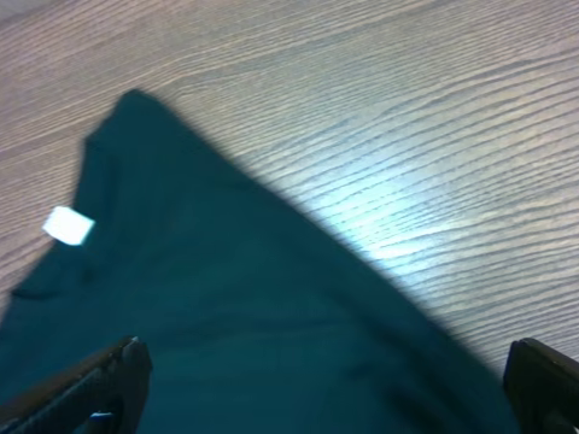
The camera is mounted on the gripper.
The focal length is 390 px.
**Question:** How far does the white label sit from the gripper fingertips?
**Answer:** approximately 39.2 cm

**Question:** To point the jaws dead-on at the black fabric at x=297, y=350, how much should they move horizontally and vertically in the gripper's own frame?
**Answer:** 2.6 cm left; 17.1 cm down

